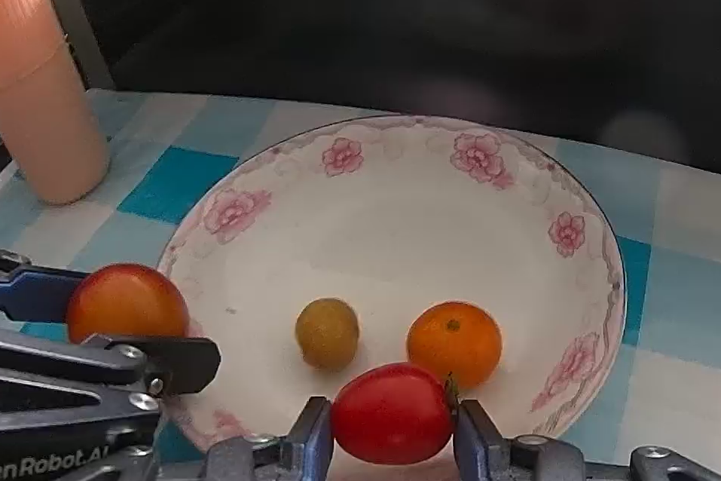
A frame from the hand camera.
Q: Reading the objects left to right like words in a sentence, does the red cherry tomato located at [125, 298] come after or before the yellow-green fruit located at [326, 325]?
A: Before.
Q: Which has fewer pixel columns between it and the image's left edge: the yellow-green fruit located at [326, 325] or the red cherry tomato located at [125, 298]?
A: The red cherry tomato.
